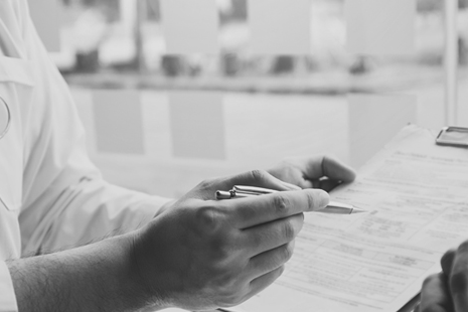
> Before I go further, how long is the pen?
13.0 cm
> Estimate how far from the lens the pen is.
104.4 cm
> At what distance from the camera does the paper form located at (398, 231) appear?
107.5 cm
